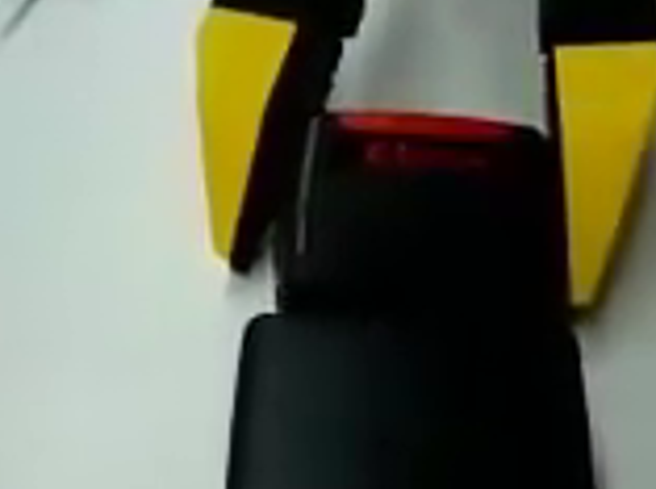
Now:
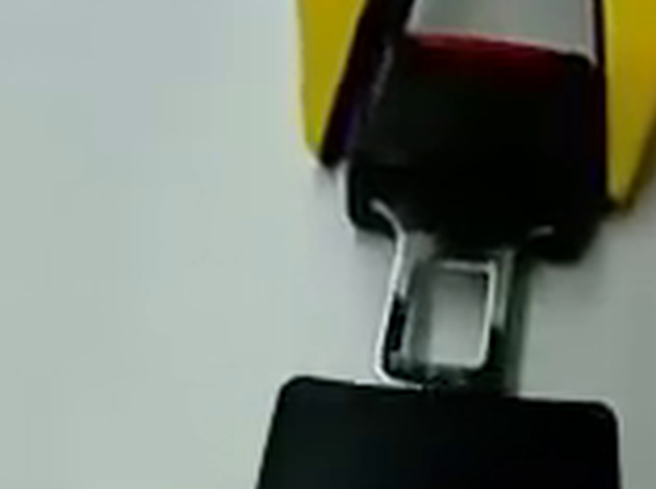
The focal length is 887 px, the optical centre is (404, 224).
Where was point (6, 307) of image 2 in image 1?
out of view
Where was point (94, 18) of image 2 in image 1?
out of view
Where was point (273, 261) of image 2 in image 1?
out of view
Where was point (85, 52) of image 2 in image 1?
out of view
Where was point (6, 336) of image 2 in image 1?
out of view
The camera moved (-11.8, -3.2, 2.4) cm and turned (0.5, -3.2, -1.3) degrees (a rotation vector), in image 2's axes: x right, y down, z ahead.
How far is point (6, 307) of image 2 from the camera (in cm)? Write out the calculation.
In image 1: out of view, so can't triangulate
Depth: about 17.1 cm
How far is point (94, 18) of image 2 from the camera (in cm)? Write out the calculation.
In image 1: out of view, so can't triangulate
Depth: about 24.7 cm
